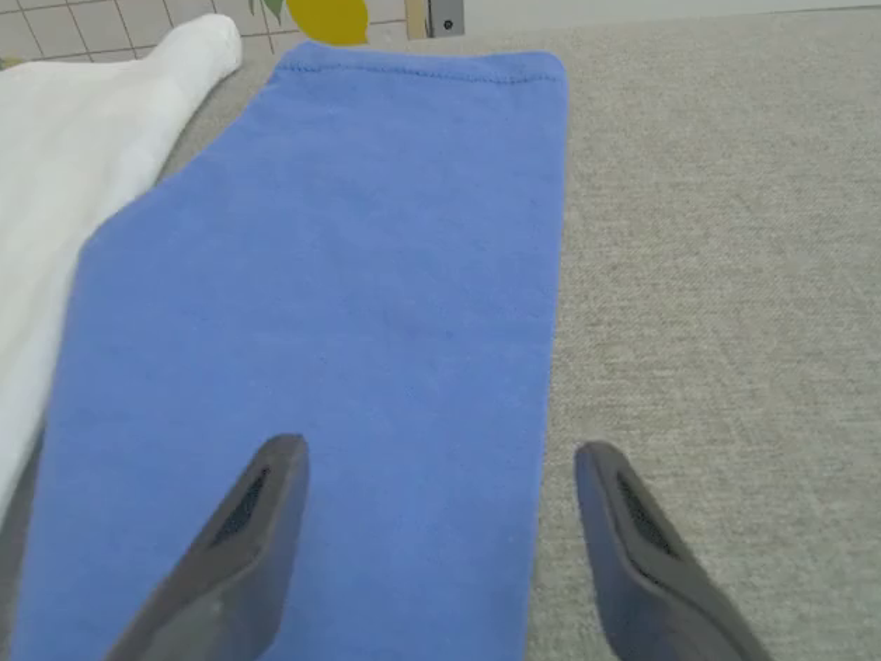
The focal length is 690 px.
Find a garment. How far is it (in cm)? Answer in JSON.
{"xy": [312, 294], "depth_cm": 15.3}
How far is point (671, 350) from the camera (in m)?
0.139
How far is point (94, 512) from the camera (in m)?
0.119
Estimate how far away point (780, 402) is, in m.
0.130
